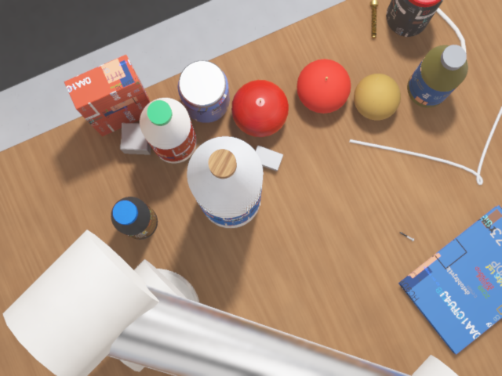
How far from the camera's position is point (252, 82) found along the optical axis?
1.10 meters

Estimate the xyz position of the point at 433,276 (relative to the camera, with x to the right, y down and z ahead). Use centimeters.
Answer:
(25.8, 12.6, 110.6)

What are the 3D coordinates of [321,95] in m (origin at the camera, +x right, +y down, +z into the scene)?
(0.098, -0.129, 1.088)

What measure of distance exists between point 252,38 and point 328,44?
791mm

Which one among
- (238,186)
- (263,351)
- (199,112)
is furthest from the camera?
(199,112)

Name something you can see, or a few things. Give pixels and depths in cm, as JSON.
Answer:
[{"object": "bottle", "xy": [226, 181], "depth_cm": 85.2}]

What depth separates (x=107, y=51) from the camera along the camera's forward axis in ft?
6.33

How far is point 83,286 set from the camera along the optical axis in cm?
64.8

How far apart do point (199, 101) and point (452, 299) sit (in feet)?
1.47

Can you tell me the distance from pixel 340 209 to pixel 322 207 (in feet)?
0.09

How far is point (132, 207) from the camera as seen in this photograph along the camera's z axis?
99.2 centimetres

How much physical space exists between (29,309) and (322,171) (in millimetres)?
581

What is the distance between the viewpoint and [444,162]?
1140 millimetres

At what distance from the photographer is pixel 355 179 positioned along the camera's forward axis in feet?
3.74

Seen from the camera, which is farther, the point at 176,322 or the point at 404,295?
the point at 404,295

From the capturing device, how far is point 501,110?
3.767 ft

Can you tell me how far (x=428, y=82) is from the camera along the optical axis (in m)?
1.05

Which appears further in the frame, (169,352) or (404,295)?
(404,295)
